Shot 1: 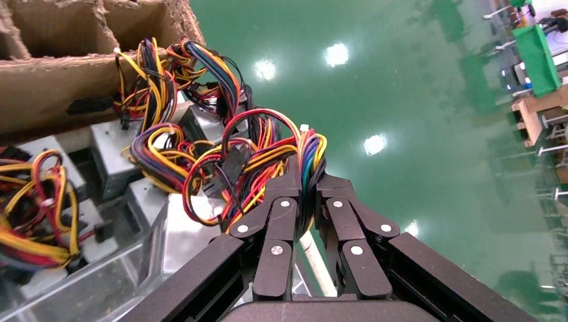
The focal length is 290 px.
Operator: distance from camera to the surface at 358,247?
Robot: It's roughly 3.5 inches from the lens.
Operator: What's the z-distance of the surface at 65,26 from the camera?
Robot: Estimated at 14.5 inches.
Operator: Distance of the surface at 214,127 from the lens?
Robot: About 17.4 inches.
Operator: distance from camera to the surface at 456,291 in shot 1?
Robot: Approximately 2.9 inches.
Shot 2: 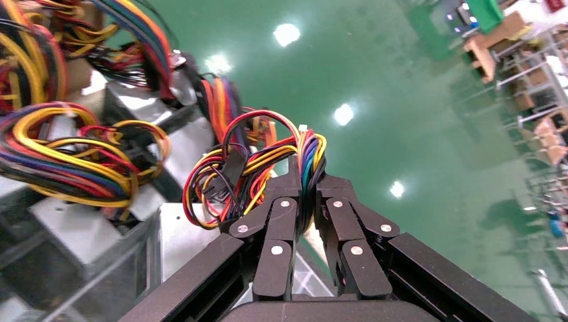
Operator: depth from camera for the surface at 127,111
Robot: 11.9 inches from the camera.
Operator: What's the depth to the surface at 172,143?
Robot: Depth: 12.4 inches.
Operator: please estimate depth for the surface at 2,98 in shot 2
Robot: Roughly 8.5 inches.
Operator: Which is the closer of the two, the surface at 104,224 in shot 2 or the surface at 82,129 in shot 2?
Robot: The surface at 82,129 in shot 2, it seems.
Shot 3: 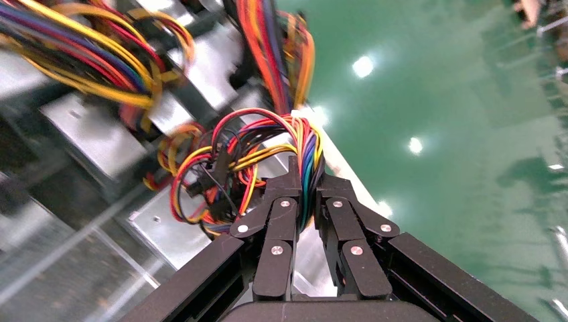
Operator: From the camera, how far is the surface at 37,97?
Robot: The depth is 8.1 inches.
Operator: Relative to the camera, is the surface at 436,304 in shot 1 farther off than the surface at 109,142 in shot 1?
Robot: No
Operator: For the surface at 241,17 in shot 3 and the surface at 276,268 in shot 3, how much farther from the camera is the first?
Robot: It's 7.0 inches farther away.
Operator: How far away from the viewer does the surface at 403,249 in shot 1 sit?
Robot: It's roughly 3.5 inches from the lens.
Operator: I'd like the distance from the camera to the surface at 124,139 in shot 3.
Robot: 8.8 inches from the camera.
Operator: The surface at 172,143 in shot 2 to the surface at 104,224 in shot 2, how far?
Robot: Roughly 4.1 inches.
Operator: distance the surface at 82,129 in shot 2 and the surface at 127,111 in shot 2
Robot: About 3.9 inches.
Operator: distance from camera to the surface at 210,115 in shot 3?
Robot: 11.0 inches or so.
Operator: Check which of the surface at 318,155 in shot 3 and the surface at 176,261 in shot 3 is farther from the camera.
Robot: The surface at 176,261 in shot 3 is the farther one.
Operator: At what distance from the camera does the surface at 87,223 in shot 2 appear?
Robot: It's about 9.6 inches away.
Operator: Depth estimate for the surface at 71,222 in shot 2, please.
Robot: It's 9.3 inches away.
